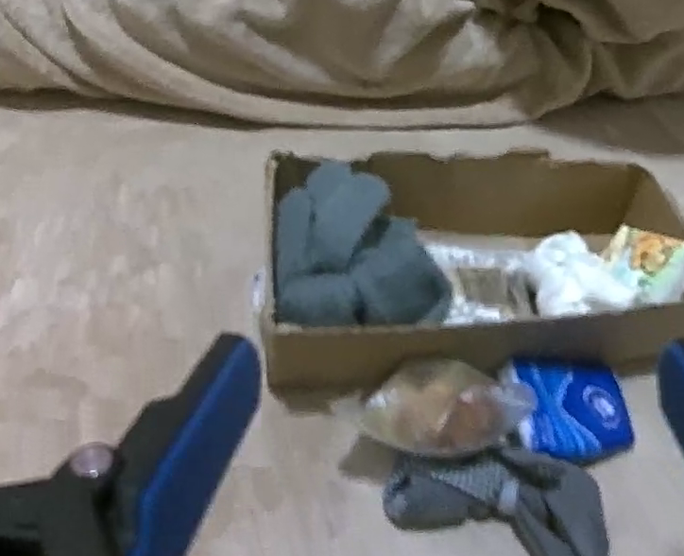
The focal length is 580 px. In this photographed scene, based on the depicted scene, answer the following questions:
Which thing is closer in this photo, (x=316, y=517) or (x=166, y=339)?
(x=316, y=517)

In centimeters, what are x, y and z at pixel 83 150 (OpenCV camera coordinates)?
(-22.8, -10.0, 46.0)

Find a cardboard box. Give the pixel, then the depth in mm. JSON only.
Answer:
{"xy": [460, 343], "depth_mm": 283}

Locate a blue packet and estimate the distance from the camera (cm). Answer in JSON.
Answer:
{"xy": [578, 409], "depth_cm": 29.0}

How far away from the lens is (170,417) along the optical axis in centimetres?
9.7

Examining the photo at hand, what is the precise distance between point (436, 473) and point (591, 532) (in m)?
0.084

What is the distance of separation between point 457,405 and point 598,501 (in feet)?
0.292

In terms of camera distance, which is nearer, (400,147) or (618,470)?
(618,470)

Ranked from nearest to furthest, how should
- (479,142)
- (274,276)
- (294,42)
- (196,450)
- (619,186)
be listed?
(196,450) → (274,276) → (619,186) → (294,42) → (479,142)

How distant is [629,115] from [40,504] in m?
0.602

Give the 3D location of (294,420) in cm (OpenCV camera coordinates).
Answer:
(-2.7, 7.6, 30.6)

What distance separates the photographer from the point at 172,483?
0.086m

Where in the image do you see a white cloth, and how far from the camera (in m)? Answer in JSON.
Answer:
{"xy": [573, 275], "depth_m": 0.311}

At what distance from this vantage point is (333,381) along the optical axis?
0.311 meters

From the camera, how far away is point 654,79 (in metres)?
0.527

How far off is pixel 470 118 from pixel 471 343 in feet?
0.926

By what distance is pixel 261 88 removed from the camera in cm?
48.3

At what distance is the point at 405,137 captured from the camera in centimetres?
48.8

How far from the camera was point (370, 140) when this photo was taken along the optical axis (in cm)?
48.1

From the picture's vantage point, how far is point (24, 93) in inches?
20.49

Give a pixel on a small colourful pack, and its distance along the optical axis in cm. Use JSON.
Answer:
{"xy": [654, 256], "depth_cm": 31.1}
